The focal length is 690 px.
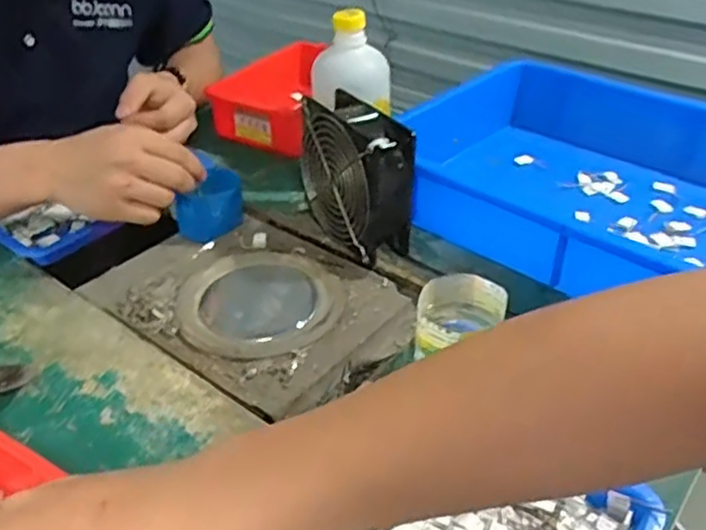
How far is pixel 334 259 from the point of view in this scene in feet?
2.013

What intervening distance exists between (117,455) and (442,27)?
1.070 meters

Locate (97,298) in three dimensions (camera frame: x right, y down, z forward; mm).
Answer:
(-210, 27, 564)

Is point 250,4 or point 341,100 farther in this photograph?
point 250,4

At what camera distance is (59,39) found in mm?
674

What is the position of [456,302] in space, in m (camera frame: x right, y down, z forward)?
(0.078, 0.028, 0.520)

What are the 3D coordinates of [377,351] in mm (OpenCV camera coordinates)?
(19, 67, 534)

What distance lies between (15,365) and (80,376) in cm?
5.0

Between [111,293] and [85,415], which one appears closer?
[85,415]

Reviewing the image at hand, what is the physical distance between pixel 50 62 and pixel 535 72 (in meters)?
0.511

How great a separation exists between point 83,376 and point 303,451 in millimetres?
293

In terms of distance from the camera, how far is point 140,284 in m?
0.569

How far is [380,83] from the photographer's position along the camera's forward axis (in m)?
0.645

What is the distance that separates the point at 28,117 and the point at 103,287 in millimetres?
220

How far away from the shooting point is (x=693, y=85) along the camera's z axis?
111.2 cm

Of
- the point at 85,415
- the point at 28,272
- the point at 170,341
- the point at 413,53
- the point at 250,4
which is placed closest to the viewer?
the point at 85,415

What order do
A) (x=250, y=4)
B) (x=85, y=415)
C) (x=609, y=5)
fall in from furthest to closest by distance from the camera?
(x=250, y=4) → (x=609, y=5) → (x=85, y=415)

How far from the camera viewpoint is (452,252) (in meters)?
0.611

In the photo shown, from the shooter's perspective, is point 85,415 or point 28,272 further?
point 28,272

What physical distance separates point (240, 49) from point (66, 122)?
3.299 feet

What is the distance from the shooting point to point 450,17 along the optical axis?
127.5 cm

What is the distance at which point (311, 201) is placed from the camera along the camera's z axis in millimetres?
640

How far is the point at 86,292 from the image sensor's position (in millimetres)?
577
